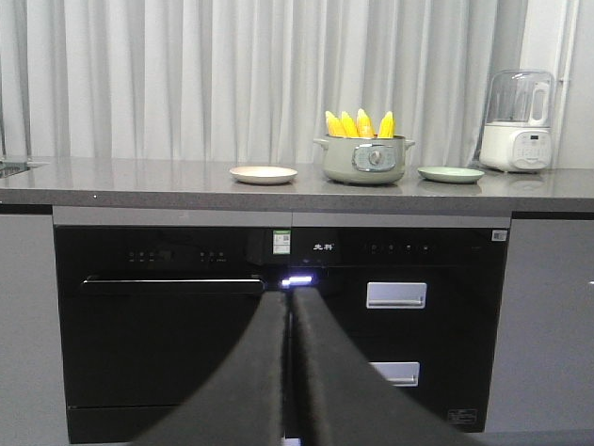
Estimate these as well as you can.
* **camera range to the round sage-green pot located at (365,160) (feet):** 4.2
* **farther target (the point at (553,103), the pale green plate located at (450,172)):** point at (553,103)
* **the point at (401,413) distance from viewpoint (feet):** 0.2
* **the point at (532,202) depth from viewpoint (feet):** 4.1
* **distance between the round sage-green pot located at (365,160) and the point at (46,20) (feet):** 4.0
* **the point at (252,305) distance to camera (feet):** 4.1
* **real distance the point at (252,305) to the pale green plate located at (450,172) (feet):** 2.6
